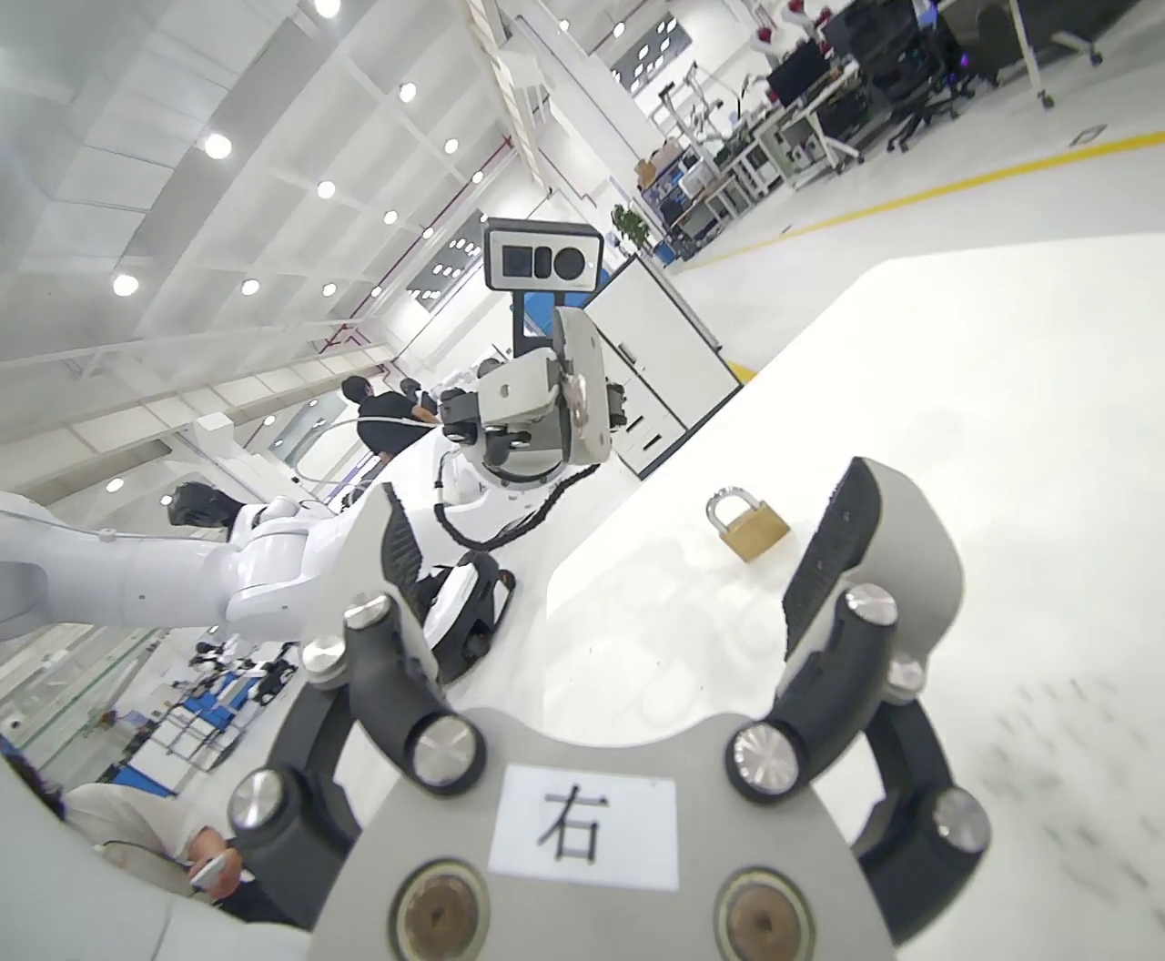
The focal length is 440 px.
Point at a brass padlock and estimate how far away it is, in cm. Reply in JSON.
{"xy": [758, 529], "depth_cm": 32.5}
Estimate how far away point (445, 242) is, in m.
6.012
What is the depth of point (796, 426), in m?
0.412
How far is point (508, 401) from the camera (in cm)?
20.6
